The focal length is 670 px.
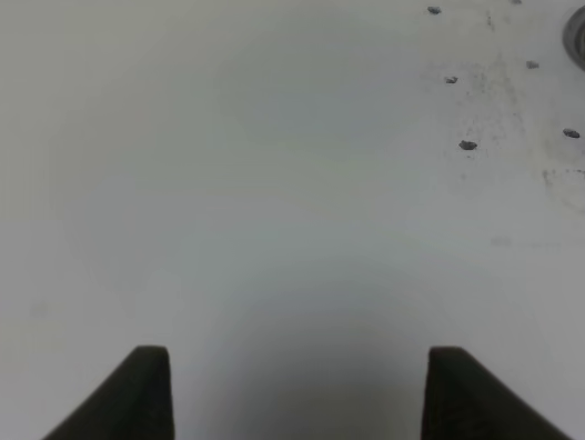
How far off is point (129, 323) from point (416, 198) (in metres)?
0.192

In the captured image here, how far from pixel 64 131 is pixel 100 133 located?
2.5 cm

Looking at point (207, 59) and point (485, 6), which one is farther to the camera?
point (485, 6)

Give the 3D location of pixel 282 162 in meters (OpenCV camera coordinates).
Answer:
(-0.007, -0.038, 0.446)

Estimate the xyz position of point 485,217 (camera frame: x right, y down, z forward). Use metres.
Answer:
(0.119, -0.002, 0.420)

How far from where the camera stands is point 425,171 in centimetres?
44.1

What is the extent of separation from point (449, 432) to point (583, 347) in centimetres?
29.5

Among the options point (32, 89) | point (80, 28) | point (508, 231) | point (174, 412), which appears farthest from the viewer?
point (80, 28)

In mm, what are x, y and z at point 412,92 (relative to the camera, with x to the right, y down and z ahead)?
(86, -91, 481)

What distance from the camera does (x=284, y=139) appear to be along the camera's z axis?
1.501 ft

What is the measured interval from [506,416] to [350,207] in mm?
332

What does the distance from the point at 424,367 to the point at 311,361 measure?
2.39 inches

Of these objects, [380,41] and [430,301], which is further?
[380,41]

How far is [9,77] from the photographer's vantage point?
493mm

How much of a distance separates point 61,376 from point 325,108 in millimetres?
245

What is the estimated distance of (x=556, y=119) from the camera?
46.6 centimetres

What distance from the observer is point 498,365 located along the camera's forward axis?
36.6cm

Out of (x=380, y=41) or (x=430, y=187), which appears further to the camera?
(x=380, y=41)

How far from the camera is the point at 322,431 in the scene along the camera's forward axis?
0.348 m

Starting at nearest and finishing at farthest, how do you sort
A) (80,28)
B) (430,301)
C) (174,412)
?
1. (174,412)
2. (430,301)
3. (80,28)

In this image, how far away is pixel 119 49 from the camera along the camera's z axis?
0.509 m

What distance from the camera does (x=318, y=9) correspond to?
533 mm

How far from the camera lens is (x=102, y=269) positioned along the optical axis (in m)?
0.401
